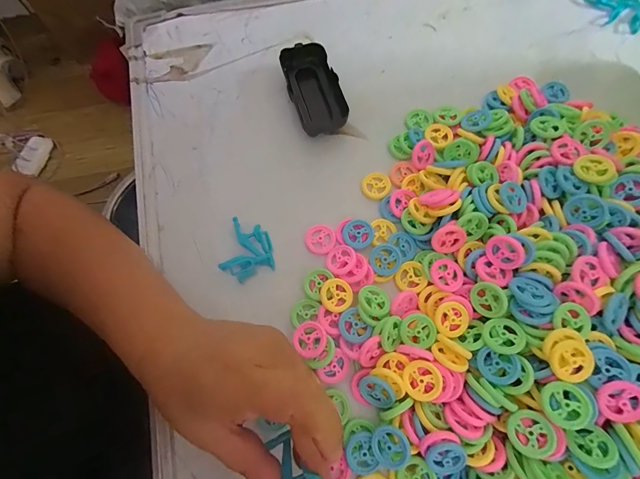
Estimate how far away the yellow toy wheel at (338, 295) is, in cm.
28.6
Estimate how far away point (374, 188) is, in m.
0.33
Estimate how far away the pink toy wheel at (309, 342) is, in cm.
27.3
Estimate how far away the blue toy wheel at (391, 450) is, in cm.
24.5
